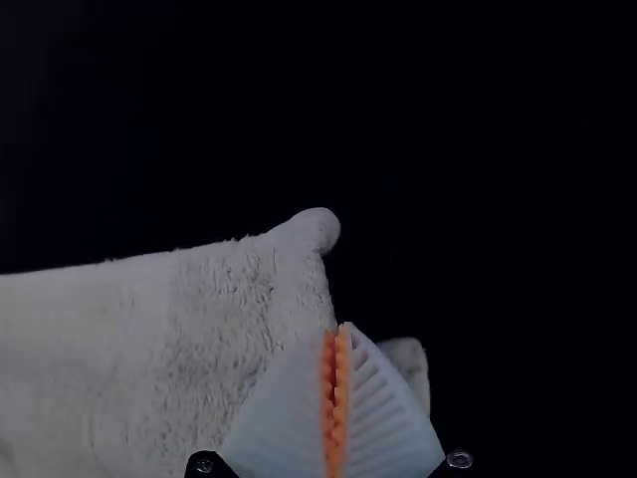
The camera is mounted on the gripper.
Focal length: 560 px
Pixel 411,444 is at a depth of 10.3 centimetres.
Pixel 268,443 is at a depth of 10.3 centimetres.
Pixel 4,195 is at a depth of 33.5 centimetres.
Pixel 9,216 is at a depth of 32.5 centimetres.
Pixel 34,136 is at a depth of 33.7 centimetres.
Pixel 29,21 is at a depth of 39.9 centimetres.
